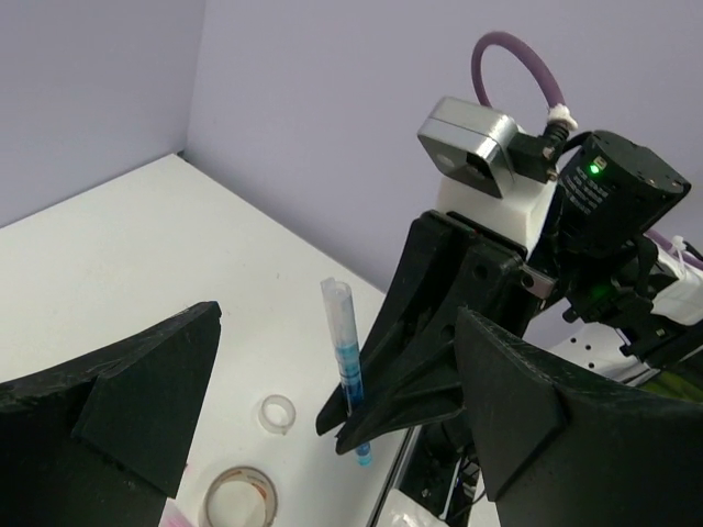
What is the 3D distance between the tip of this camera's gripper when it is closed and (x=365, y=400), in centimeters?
8.2

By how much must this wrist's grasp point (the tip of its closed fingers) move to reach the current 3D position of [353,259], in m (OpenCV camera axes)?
(0.009, -0.033, 0.776)

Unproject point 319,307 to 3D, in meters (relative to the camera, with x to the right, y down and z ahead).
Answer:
(-0.059, 0.075, 0.793)

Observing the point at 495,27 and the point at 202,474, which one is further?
the point at 495,27

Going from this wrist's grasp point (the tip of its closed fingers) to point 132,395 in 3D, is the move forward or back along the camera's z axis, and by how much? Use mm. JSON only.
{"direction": "back", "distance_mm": 57}

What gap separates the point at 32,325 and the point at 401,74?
0.65 m

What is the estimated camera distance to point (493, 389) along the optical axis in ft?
0.35

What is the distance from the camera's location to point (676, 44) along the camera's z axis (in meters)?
0.53

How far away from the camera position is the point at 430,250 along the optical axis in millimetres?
224

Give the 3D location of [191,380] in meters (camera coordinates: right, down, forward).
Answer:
(-0.047, 0.033, 0.125)

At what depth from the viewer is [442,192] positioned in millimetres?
240

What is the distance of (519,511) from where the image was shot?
90mm

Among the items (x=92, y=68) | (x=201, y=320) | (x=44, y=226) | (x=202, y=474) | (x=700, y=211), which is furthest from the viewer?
(x=44, y=226)

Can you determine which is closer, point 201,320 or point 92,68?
point 201,320

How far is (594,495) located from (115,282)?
2.384 ft

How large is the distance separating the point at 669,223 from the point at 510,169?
1.899ft

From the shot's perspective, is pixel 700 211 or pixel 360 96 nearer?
pixel 700 211

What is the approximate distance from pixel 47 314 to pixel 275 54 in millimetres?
556

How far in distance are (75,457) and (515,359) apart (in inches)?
3.42

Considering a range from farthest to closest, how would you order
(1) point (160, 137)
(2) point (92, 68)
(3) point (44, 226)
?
(1) point (160, 137) > (3) point (44, 226) > (2) point (92, 68)

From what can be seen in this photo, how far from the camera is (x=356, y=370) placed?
19.9 centimetres

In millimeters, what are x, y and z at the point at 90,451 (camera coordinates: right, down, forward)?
(-48, 34, 78)

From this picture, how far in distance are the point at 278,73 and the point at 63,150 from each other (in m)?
0.38

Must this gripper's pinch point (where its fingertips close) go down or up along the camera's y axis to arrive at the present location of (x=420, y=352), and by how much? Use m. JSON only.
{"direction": "down", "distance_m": 0.026}

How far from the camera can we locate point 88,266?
2.196 ft

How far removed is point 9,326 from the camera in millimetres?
565

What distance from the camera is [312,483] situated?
58.0 cm
